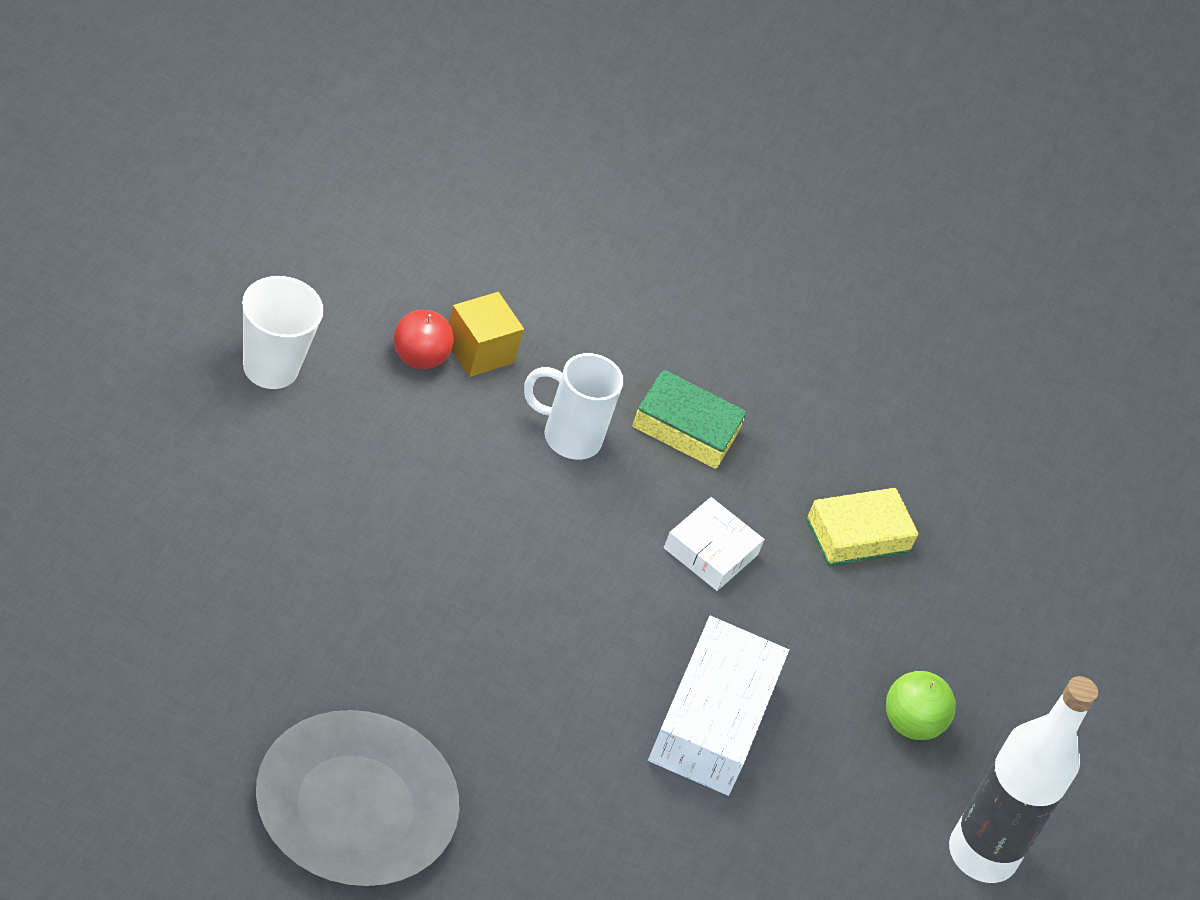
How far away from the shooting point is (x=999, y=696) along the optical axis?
3.10 m

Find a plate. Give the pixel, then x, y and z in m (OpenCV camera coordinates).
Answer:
(357, 798), at (-0.241, 0.347, 2.841)

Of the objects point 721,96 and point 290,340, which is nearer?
point 290,340

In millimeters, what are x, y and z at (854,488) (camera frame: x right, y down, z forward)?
(289, 44, 3248)

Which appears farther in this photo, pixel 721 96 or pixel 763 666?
pixel 721 96

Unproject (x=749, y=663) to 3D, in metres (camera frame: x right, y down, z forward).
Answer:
(0.156, 0.223, 2.980)

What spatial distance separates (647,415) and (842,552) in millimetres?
269

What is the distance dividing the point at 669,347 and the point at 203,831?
2.841ft

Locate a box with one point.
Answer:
(719,705)

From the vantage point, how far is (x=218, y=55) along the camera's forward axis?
11.369ft

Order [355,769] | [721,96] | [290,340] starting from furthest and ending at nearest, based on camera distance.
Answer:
[721,96] → [290,340] → [355,769]

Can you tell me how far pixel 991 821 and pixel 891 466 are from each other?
1.778ft

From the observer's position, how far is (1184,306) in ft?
11.67

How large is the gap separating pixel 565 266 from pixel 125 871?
0.98 metres

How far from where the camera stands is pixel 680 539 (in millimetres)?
3106

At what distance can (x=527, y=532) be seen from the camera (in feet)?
10.19

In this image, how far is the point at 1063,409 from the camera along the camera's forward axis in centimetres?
339.8

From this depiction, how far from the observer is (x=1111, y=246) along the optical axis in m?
3.60

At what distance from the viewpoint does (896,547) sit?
3183mm
